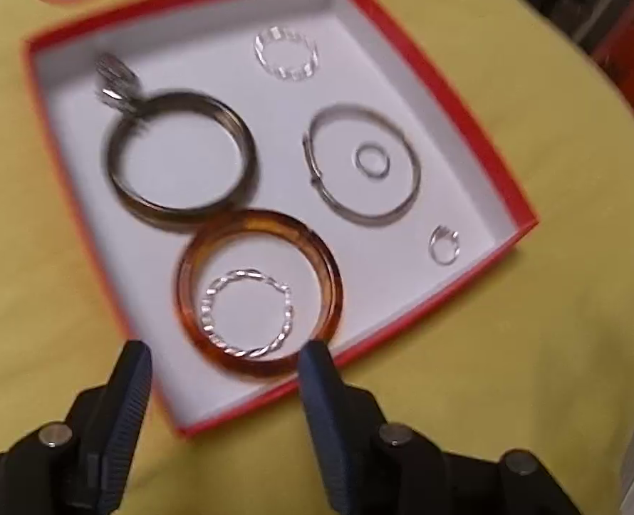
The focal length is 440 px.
**Question:** How much distance separates the camera from the point at (x=262, y=382), in millimeters? Just the number.
**Answer:** 178

**Question:** How much more distant from the viewpoint is the point at (x=310, y=209) than the point at (x=160, y=455), in millimeters? Just the number.
**Answer:** 62

**Question:** The point at (x=120, y=437) — depth, in millimeters? Just the number.
**Answer:** 78

**Question:** Give the depth of the point at (x=427, y=122) relative to the camera. Report lengths in millimeters. Just the number.
**Answer:** 252

**Question:** From where this photo was taken, how far away is the point at (x=449, y=4), in millimeters? Just the number.
**Answer:** 314

**Question:** the depth at the point at (x=561, y=240), in millimeters? Just the number.
**Answer:** 250

**Question:** how far the point at (x=262, y=382) from the point at (x=120, y=437)
Report lengths in millimeters. Just the number.
**Answer:** 103

